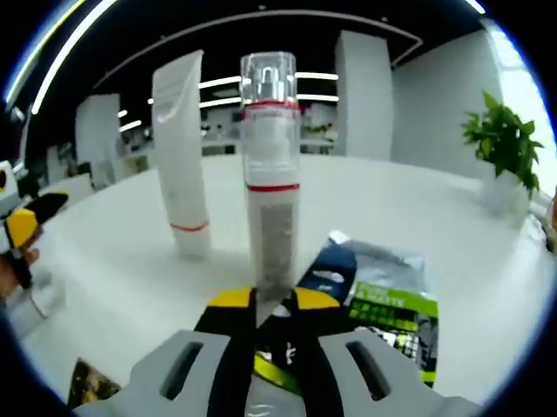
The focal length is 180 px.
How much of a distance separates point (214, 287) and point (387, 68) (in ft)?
10.097

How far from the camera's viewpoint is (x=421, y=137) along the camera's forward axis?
6.574ft

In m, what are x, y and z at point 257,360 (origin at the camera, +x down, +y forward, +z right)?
(0.086, 0.078, -0.010)

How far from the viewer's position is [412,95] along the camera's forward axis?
1958 mm

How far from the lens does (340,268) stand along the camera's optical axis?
0.480 ft

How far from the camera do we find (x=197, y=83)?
4.44 inches

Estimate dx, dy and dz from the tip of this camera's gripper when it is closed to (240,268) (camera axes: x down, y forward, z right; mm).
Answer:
(-1, 30, -42)

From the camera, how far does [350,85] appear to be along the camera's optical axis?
194.4 cm

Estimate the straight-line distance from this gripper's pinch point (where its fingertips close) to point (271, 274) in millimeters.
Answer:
26

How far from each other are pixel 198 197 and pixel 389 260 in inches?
7.50

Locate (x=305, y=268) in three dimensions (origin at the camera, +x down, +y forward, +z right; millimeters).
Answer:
(53, 155, 27)

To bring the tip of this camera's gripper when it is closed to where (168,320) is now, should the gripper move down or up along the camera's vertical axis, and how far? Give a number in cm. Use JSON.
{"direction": "down", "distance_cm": 2.5}

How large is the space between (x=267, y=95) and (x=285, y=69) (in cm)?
2.4

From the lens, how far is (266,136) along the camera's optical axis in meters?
0.084

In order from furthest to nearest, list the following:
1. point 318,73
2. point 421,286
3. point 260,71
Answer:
1. point 318,73
2. point 421,286
3. point 260,71

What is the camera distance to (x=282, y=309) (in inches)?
4.40

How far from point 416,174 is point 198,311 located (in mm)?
803

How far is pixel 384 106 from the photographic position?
1.963m

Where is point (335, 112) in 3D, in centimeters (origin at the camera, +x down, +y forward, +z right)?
(-259.4, 432.5, 161.9)

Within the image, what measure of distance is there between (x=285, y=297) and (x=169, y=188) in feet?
0.420

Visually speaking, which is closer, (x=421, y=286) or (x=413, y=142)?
(x=421, y=286)

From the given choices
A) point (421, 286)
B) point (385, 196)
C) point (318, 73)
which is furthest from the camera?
point (318, 73)

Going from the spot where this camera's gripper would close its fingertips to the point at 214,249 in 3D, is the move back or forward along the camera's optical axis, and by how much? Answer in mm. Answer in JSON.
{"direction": "forward", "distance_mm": 56}

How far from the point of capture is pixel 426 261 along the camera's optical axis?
5.63 inches

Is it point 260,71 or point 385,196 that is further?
point 385,196

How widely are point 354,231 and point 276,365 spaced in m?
0.177

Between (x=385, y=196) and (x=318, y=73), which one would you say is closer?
(x=385, y=196)
